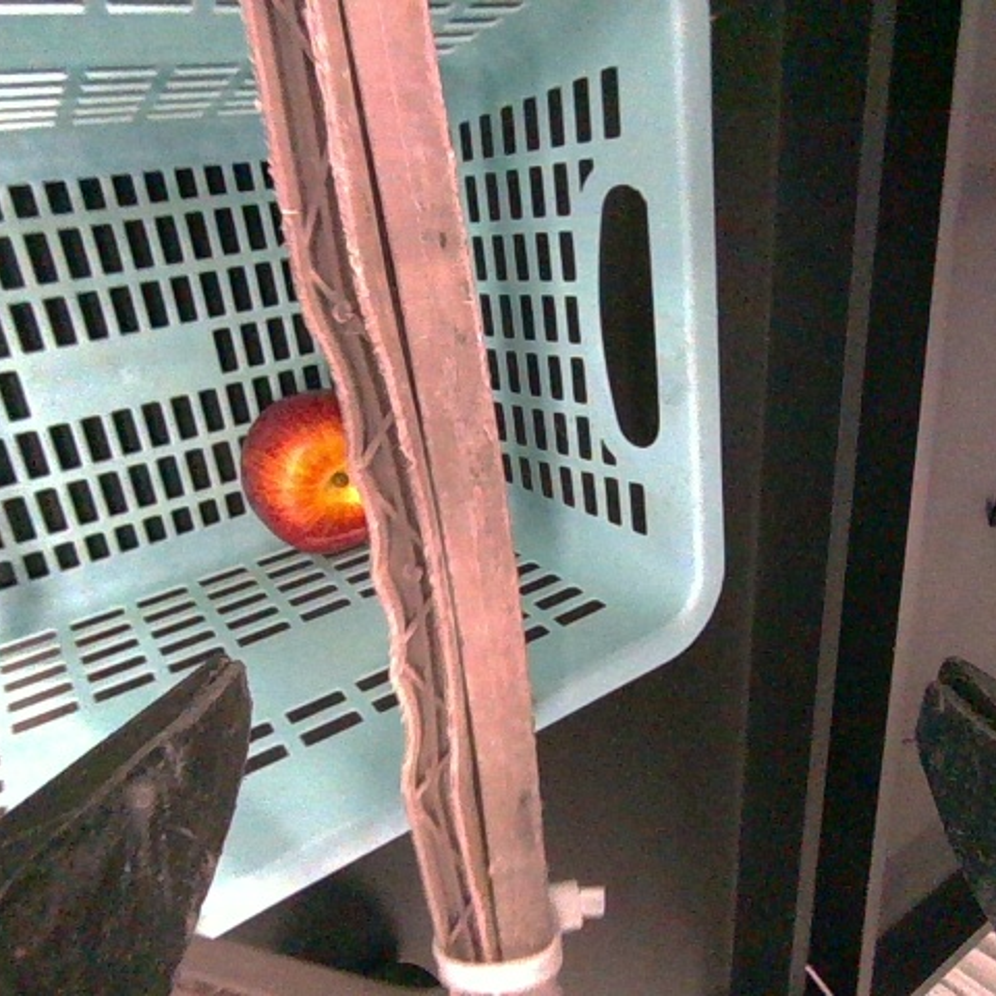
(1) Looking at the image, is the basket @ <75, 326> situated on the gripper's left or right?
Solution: Left.
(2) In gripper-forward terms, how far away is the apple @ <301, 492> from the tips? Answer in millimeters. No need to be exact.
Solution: 267 mm.
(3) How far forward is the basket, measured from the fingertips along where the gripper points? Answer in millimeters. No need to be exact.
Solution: 277 mm.
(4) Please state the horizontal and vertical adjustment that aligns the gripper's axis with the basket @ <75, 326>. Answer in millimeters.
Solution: 201 mm left and 47 mm down.
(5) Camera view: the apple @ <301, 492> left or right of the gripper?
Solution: Left.
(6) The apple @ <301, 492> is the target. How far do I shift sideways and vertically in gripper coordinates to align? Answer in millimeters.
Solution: 108 mm left and 126 mm down.
